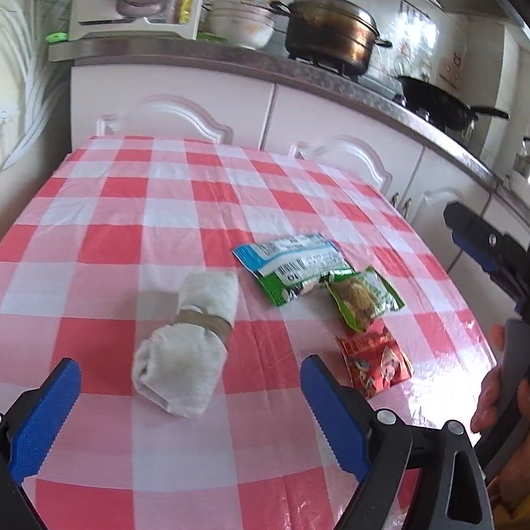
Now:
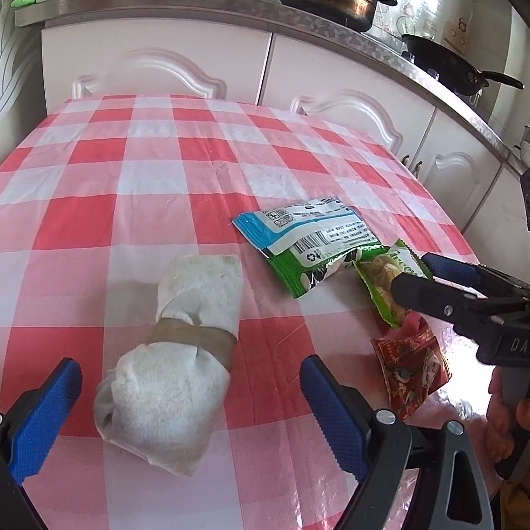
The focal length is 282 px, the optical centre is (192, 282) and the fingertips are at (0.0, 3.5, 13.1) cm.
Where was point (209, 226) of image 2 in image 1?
[214, 253]
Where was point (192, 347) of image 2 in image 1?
[202, 327]
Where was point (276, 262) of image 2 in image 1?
[264, 281]
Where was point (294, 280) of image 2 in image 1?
[277, 294]
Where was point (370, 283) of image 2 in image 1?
[339, 298]
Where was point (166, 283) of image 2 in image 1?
[184, 288]
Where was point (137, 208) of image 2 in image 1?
[159, 237]
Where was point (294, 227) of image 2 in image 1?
[279, 256]
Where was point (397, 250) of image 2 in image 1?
[365, 274]
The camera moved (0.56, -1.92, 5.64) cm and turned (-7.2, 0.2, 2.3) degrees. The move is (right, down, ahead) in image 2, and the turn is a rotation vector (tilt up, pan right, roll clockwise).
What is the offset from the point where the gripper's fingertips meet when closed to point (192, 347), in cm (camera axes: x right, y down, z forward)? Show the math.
Match in image 1: (202, 327)
Lens distortion: small
With the camera's turn undone = (202, 327) rotated by (7.2, -0.2, -2.3) degrees = (202, 291)
Parallax in y = 291 - 347 = -56 px
Pixels from centre = 291 - 282 = 9 px
Depth = (focal length · move down - pixels from centre · move ahead) / parallax = (282 · (-1.92) - 9 · 5.64) / (-56) = (-541.44 - 50.76) / (-56) = -592.2 / (-56) = 10.6 cm
Right of the camera = (x - centre x) · depth / focal length = (192 - 192) · 10.6 / 282 = 0.0 cm
Down from the camera = (y - centre y) · depth / focal length = (347 - 282) · 10.6 / 282 = 2.4 cm
From the fingertips = (right, down, depth) - fingertips = (0.0, 2.4, 10.6) - (0.0, 3.5, 13.1) = (0.0, -1.1, -2.5) cm
Is that point where the fingertips would close? maybe
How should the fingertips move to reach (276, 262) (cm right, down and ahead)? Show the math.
Match in image 1: (264, 281)
Lens distortion: too large to triangulate
Estimated depth ≈ 16.6 cm
Right of the camera ≈ 5.1 cm
Down from the camera ≈ -1.2 cm
From the fingertips = (right, down, depth) - fingertips = (5.1, -1.2, 16.6) - (0.0, 3.5, 13.1) = (5.1, -4.7, 3.5) cm
Is that point where the fingertips would close? no
